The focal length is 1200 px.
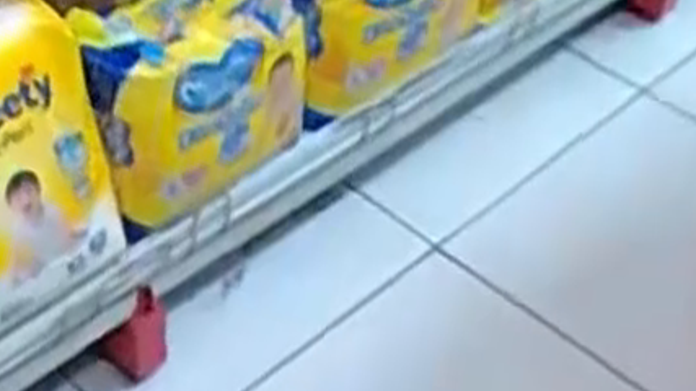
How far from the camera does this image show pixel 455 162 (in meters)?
1.399

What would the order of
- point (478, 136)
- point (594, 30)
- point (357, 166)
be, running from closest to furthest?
point (357, 166)
point (478, 136)
point (594, 30)

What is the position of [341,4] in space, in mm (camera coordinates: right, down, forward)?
(-6, -172, 1093)

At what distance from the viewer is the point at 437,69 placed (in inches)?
49.16

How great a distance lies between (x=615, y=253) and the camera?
56.82 inches

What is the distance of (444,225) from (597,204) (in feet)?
0.642

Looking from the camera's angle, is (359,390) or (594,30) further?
(594,30)

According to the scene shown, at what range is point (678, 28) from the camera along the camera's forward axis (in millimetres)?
1729

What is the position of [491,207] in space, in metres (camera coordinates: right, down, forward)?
(0.167, 0.015, 1.419)

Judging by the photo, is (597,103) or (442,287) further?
(597,103)

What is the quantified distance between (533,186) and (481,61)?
0.182 m

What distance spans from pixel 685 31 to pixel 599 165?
1.160ft

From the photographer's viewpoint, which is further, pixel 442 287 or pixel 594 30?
pixel 594 30

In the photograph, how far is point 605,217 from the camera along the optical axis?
145.9 centimetres

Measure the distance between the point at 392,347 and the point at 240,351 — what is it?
171 millimetres

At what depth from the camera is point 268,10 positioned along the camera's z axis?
1017mm

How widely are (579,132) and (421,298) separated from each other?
12.96 inches

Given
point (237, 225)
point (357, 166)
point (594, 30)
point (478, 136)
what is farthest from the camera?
point (594, 30)

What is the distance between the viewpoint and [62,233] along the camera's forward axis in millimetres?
945

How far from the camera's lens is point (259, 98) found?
103.5cm

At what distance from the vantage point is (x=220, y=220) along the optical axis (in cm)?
106.5

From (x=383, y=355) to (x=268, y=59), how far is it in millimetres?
472

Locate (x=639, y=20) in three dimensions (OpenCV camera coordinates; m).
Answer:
(0.372, -0.224, 1.582)
